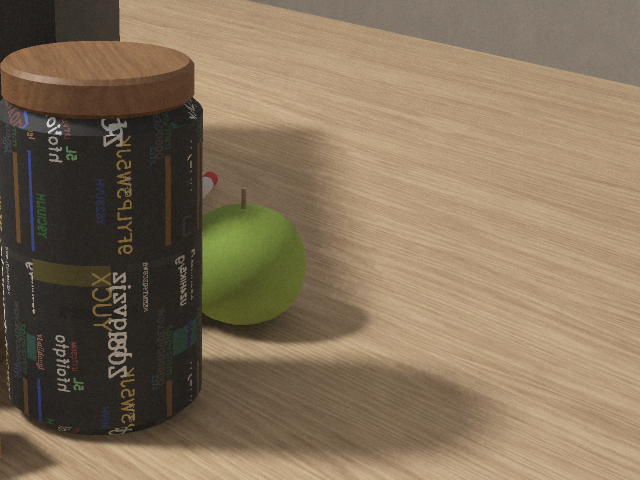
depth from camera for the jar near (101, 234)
Approximately 0.506 meters.
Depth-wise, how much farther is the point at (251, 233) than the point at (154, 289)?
Approximately 0.101 meters.
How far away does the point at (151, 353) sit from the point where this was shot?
Approximately 0.531 meters.
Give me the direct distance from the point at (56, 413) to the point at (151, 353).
Approximately 0.045 meters.
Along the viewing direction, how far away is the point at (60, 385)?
Approximately 0.529 meters.
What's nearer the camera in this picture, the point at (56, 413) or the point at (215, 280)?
The point at (56, 413).
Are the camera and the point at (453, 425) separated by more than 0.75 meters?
No.
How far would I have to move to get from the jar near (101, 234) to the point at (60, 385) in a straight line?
Approximately 0.067 meters.
